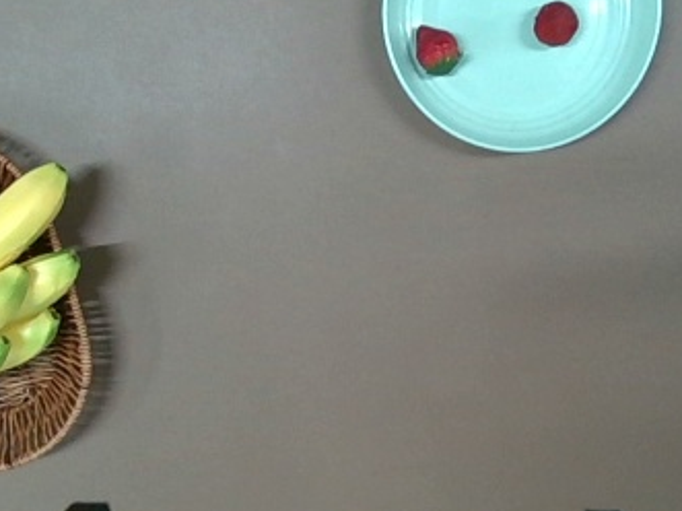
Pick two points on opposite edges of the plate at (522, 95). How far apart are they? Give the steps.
Actual size ≈ 19.8 cm
Opposite edges: (384, 8), (660, 8)
Size in pixels = 660 - 384 = 276 px
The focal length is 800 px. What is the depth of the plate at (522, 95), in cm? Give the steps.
Distance from the camera = focal length * actual size / size in pixels = 800 * 19.8 / 276 = 57.4 cm
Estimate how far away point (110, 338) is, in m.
0.65
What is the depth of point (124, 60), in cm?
60.5
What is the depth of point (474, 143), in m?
0.59
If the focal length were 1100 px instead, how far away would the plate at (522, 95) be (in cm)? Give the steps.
Distance from the camera = focal length * actual size / size in pixels = 1100 * 19.8 / 276 = 78.9 cm
